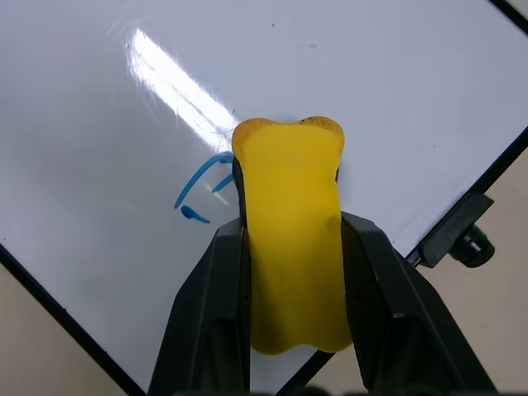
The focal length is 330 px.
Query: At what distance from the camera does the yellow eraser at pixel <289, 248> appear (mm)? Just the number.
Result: 90
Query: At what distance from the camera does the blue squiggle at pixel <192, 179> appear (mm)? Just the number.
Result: 118
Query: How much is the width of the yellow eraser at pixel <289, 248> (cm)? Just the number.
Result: 2.6
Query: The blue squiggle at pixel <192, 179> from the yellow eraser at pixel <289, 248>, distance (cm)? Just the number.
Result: 4.8
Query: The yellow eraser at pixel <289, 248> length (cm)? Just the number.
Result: 6.4
